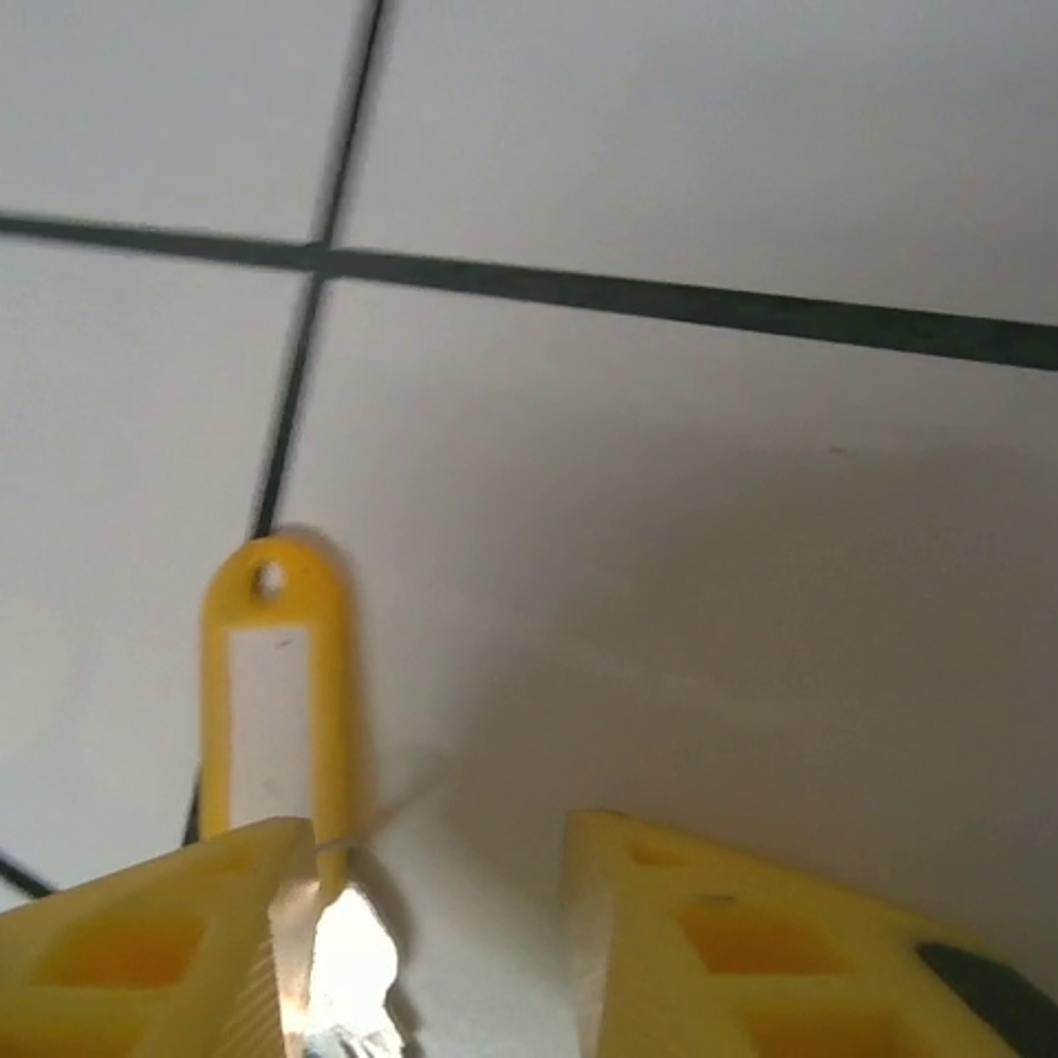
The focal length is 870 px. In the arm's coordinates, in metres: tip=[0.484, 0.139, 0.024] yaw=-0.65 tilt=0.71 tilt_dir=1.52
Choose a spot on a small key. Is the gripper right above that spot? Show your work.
Small key: at (344, 951)
Spot straight below the gripper: (469, 843)
Gap right in the picture ≈ -0.018 m
Gap up in the picture ≈ -0.015 m
Picture right, in the arm's axes = (cos(yaw), sin(yaw)) = (cos(-0.65), sin(-0.65)) = (0.796, -0.605)
Picture up, in the arm's axes = (-sin(yaw), cos(yaw)) = (0.605, 0.796)
Move = gap right · picture right + gap up · picture up = -0.018 · (0.796, -0.605) + (-0.015) · (0.605, 0.796) = (-0.023, -0.001) m
Goal = tip + move = (0.484, 0.139) + (-0.023, -0.001) = (0.461, 0.138) m
Length of the move = √((-0.023)² + (-0.001)²) = 0.023 m
Lined up (within 0.02 m)? 0.023 ≥ 0.02, so no
